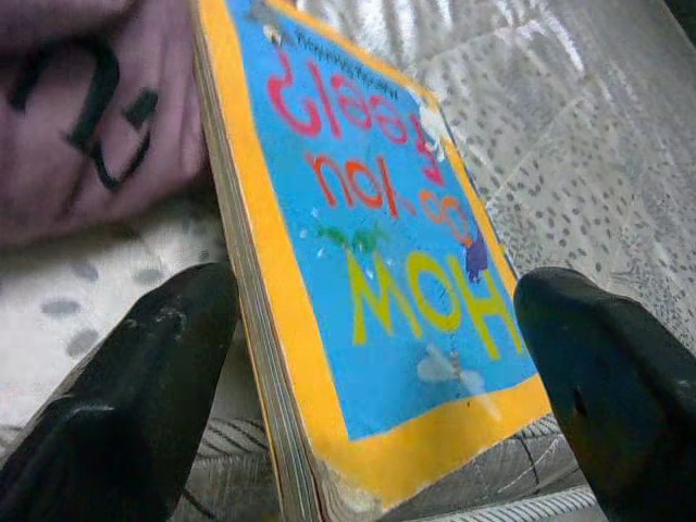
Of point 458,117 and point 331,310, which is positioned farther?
point 458,117

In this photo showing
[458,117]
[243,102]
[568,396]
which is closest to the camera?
[568,396]

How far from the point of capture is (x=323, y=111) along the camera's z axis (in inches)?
6.12

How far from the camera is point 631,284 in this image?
28.3 centimetres

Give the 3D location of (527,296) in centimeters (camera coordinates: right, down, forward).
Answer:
(3.8, 0.8, 9.5)

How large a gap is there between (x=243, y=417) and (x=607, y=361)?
87 mm

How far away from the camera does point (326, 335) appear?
0.110 meters

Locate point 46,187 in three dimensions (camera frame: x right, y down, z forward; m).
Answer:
(-0.058, -0.014, 0.084)

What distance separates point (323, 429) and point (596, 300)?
6.0cm

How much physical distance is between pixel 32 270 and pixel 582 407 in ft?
0.413

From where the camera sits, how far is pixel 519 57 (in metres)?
0.358

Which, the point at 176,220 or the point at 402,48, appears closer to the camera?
the point at 176,220

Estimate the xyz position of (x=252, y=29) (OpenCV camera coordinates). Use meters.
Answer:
(-0.032, -0.076, 0.144)

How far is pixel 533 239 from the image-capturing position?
243mm

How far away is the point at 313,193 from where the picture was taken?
132 millimetres

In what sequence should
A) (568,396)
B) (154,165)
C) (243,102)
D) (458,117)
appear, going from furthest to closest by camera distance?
(458,117)
(243,102)
(154,165)
(568,396)

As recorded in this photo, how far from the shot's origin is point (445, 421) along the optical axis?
12.4cm

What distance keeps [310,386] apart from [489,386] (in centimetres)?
7.3

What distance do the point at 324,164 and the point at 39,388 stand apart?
3.77 inches

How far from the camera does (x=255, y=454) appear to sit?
0.362ft

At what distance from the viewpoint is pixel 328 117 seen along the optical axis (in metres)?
0.157

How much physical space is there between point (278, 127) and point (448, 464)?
10.7cm
